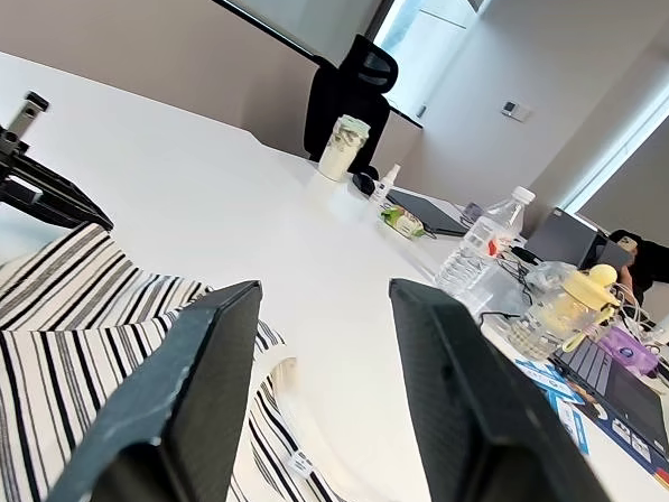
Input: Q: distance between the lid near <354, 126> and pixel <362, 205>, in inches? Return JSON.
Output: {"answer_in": 7.8}
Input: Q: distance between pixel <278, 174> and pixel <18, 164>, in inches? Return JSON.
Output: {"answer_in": 19.3}
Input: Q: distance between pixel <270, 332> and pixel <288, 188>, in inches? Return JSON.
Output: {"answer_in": 15.7}
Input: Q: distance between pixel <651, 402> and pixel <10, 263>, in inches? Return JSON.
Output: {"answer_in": 39.8}
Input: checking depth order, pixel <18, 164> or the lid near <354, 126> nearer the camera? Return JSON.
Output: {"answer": "pixel <18, 164>"}
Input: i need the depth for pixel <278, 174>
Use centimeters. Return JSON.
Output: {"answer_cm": 70.2}
